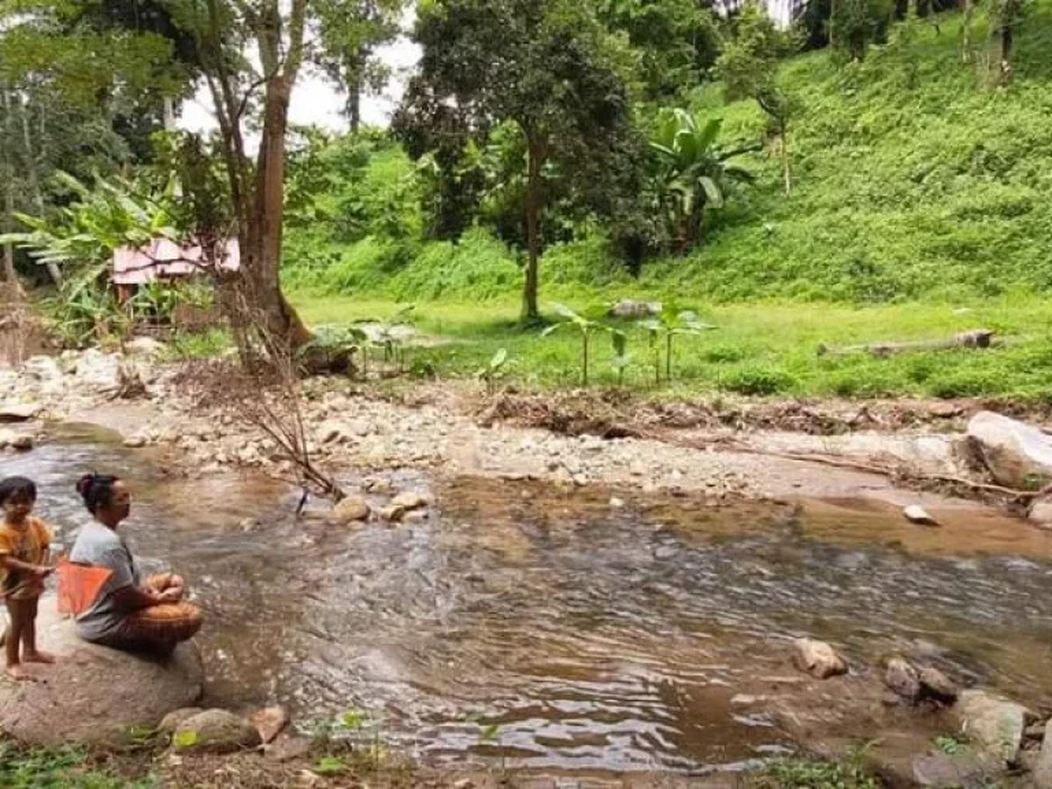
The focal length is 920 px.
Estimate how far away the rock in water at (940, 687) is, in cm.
537.5
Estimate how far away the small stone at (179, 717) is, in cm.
476.4
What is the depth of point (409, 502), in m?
9.398
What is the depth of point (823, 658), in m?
5.824
